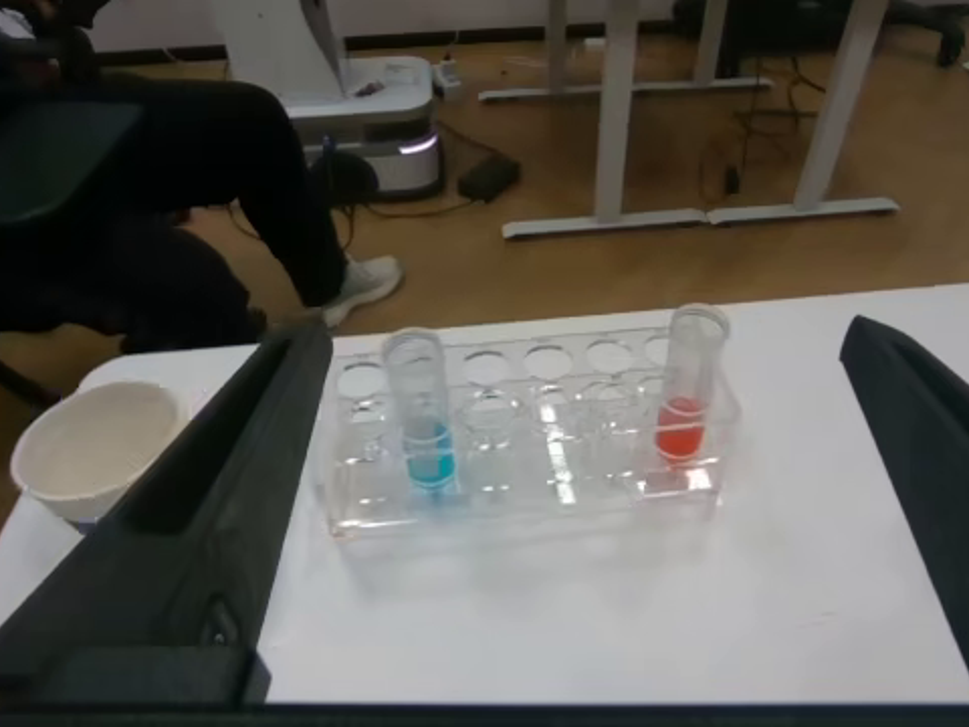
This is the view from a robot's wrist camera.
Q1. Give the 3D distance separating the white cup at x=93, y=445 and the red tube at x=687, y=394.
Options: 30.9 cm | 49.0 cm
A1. 30.9 cm

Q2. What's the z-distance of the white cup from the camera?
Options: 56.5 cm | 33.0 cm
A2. 33.0 cm

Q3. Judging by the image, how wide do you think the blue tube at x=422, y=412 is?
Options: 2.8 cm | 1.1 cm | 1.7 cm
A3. 2.8 cm

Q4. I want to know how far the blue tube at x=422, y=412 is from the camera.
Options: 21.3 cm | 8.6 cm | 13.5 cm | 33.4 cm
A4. 33.4 cm

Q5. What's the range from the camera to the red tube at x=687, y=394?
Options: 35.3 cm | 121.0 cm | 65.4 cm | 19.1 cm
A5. 35.3 cm

